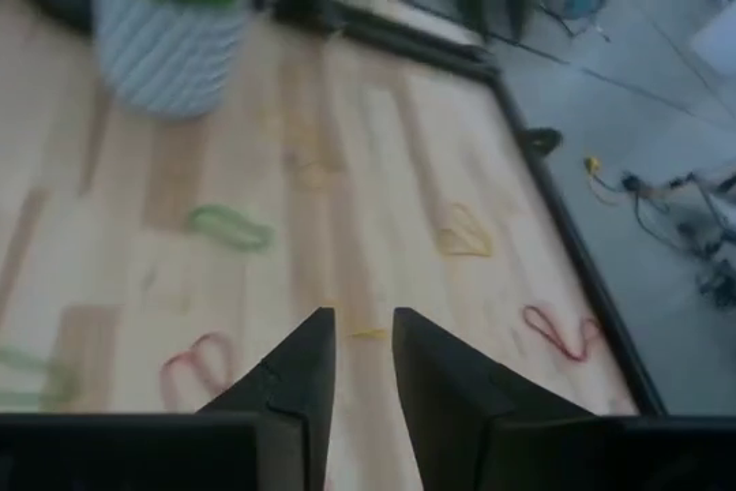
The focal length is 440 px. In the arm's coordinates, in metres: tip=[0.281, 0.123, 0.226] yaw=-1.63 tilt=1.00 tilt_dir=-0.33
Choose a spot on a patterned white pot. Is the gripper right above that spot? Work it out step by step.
Patterned white pot: pixel (165, 40)
Spot straight below the gripper: (200, 461)
Offset right in the picture ≈ -0.092 m
Offset up in the picture ≈ 0.313 m
Picture right, in the arm's axes = (cos(yaw), sin(yaw)) = (cos(-1.63), sin(-1.63)) = (-0.059, -0.998)
Picture up, in the arm's axes = (-sin(yaw), cos(yaw)) = (0.998, -0.059)
Move = offset right × picture right + offset up × picture up = -0.092 × (-0.059, -0.998) + 0.313 × (0.998, -0.059) = (0.318, 0.073) m
Target = tip + move = (0.281, 0.123) + (0.318, 0.073) = (0.599, 0.196) m
Length of the move = √(0.318² + 0.073²) = 0.326 m
Lined up (within 0.02 m)? 0.326 ≥ 0.02, so no
